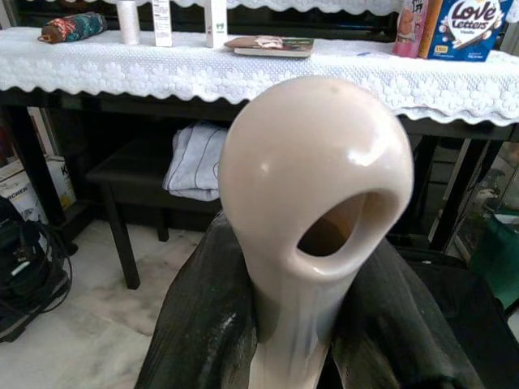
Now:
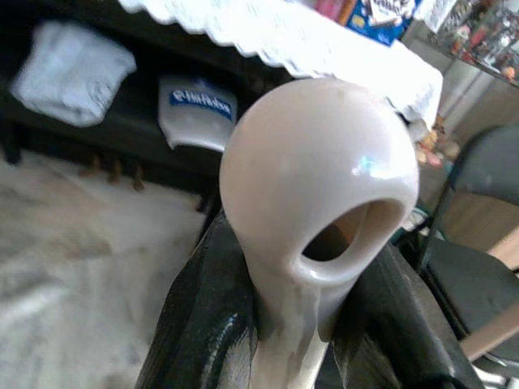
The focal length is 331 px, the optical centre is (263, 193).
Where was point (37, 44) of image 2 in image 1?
[175, 146]
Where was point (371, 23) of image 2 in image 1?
[455, 47]
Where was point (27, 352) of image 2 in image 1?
out of view
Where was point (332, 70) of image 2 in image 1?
[423, 102]
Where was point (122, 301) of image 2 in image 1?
hidden
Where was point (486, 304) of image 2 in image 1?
out of view
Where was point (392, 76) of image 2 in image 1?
[494, 90]
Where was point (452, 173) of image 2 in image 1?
out of view
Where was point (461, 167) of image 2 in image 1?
out of view
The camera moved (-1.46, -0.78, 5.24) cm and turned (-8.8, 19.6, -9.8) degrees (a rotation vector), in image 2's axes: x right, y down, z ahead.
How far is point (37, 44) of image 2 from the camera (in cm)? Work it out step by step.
Match in image 1: (175, 146)
Lens distortion: small
Corrected for the turn = (175, 146) rotated by (8.8, -19.6, 9.8) degrees = (46, 51)
Parallax in x = 46 - 37 = 9 px, too small to triangulate
Depth by eye ~ 63.9 cm
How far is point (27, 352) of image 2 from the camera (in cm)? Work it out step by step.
Match in image 1: out of view, so can't triangulate
Depth by eye ~ 72.5 cm
